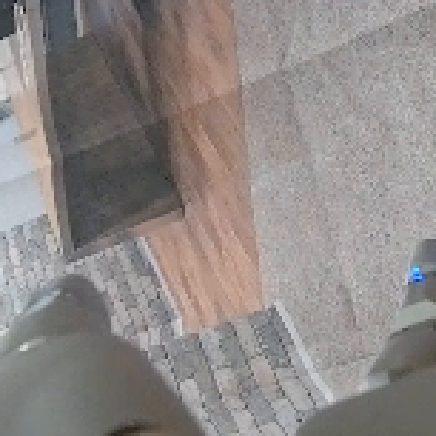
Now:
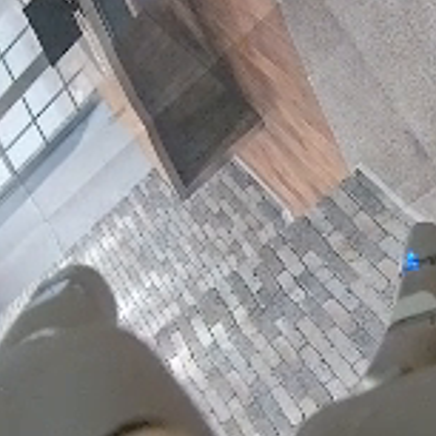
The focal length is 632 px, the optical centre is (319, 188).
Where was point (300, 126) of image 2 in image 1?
[224, 232]
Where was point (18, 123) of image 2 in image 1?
out of view
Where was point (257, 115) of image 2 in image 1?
[181, 200]
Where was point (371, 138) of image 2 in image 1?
[300, 277]
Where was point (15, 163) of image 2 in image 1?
out of view
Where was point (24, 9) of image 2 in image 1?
out of view
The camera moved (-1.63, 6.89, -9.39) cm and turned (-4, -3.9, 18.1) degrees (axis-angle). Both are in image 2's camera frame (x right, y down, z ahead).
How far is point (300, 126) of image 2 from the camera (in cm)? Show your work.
Match in image 1: (224, 232)
Lens distortion: small, but non-square pixels can throw off triangulation
Depth ~ 60.7 cm
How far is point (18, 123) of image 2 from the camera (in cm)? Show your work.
Match in image 1: out of view, so can't triangulate
Depth ~ 73.2 cm
